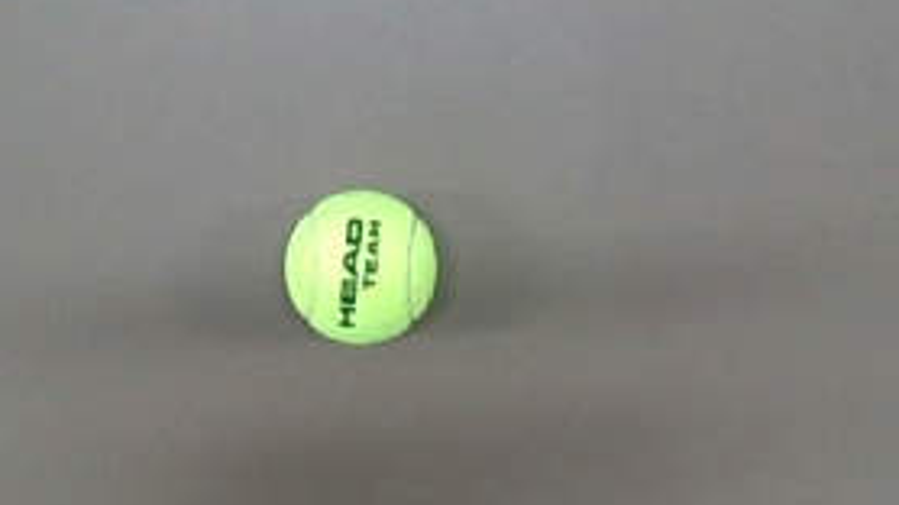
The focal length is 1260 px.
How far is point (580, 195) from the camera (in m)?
0.58
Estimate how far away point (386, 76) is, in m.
0.57
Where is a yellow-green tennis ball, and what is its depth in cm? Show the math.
Position in the image: (360, 254)
Edges: (360, 192), (360, 344)
Apparent size = 344 − 192 = 152 px
Actual size ≈ 6.4 cm
Depth = focal length × actual size ÷ apparent size = 1260 × 6.4 ÷ 152 = 53.1 cm
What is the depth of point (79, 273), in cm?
58.3
